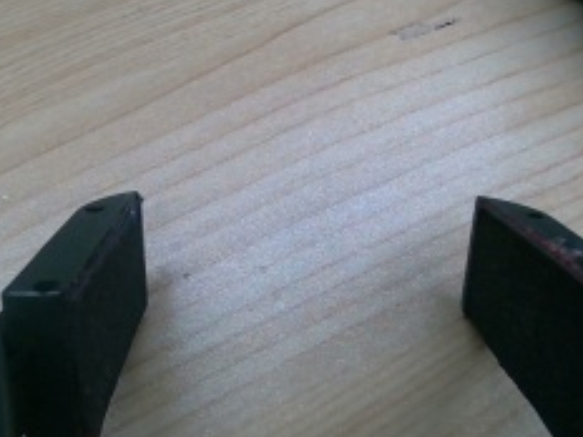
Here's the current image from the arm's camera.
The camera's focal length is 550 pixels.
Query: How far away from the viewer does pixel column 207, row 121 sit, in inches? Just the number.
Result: 5
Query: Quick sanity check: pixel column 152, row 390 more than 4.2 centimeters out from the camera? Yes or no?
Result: Yes.
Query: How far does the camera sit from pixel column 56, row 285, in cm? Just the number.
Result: 6
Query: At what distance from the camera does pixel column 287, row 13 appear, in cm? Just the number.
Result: 15
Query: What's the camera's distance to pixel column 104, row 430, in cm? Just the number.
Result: 10
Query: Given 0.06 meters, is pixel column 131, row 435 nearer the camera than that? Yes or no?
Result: No.
